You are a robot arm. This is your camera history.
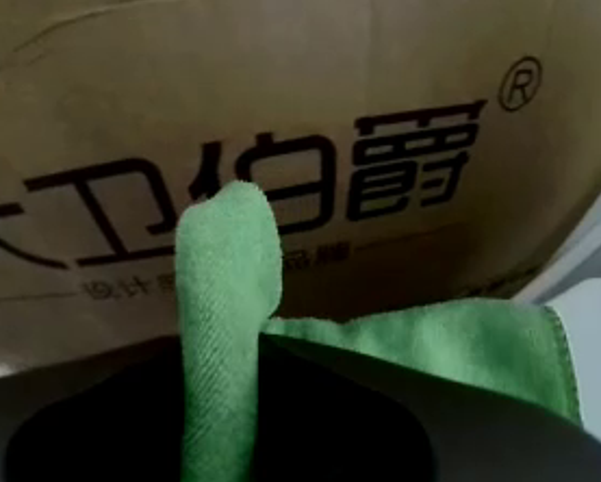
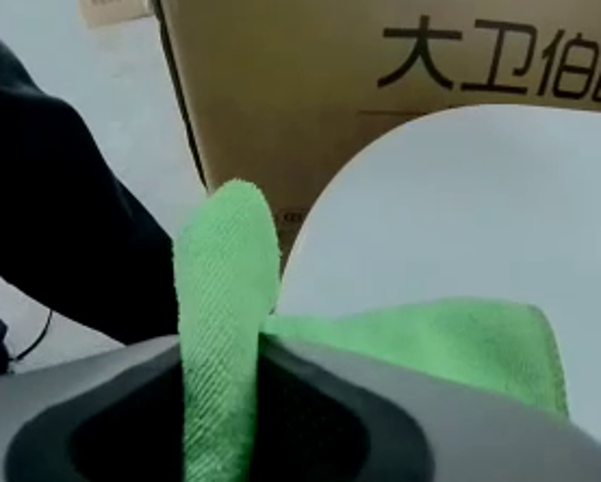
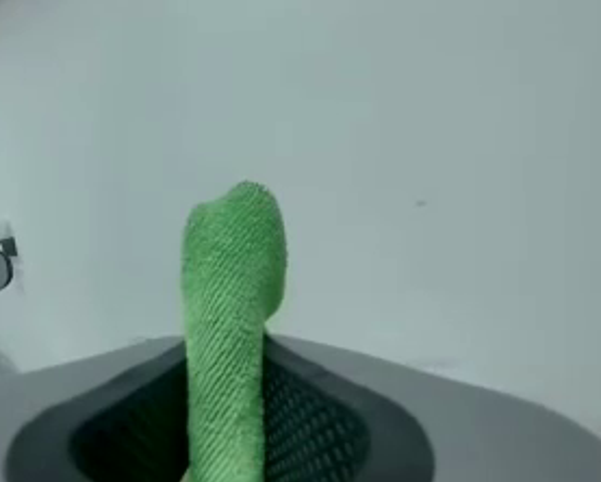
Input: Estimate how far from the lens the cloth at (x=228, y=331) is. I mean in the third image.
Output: Around 9.3 centimetres.
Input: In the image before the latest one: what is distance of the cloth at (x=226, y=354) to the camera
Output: 9.2 centimetres from the camera.
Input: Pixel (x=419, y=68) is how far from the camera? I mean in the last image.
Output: I'd estimate 64.2 centimetres.
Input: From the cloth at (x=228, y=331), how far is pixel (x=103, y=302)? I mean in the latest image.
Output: Approximately 121.5 centimetres.
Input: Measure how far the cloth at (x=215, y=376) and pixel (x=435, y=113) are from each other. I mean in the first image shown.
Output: That's roughly 15.7 centimetres.
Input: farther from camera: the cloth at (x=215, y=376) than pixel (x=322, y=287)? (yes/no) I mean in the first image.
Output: No.
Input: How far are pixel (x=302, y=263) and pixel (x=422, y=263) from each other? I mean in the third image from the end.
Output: My estimate is 10.8 centimetres.
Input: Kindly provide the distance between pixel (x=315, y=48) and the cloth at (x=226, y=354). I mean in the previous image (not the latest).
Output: Close to 30.0 centimetres.
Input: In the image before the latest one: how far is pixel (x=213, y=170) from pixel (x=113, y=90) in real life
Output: It's about 107.4 centimetres.
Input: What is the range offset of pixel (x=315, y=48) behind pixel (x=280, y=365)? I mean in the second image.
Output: Depth difference is 20.1 centimetres.
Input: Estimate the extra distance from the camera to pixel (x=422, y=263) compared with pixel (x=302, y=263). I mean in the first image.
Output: Approximately 4.4 centimetres.
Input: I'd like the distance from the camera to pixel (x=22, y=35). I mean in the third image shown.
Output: Roughly 95.1 centimetres from the viewpoint.
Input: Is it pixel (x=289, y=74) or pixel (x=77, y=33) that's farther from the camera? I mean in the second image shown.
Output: Pixel (x=77, y=33), by depth.
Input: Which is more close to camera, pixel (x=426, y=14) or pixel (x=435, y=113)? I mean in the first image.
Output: Going with pixel (x=426, y=14).
